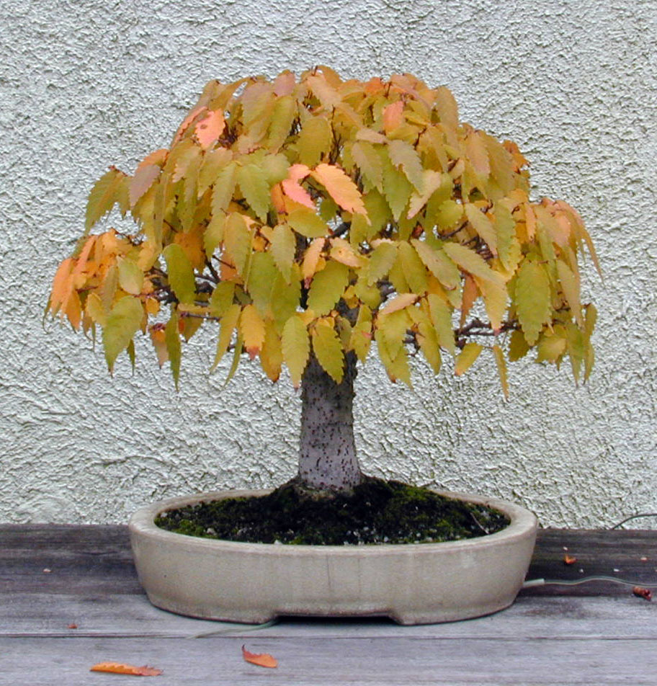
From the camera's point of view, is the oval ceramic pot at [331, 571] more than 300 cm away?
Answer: no
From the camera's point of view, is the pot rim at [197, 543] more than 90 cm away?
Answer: yes
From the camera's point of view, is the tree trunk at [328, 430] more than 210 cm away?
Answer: no
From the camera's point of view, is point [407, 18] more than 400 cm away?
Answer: no
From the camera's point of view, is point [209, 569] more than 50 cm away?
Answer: yes
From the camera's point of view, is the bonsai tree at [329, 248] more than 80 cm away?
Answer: yes
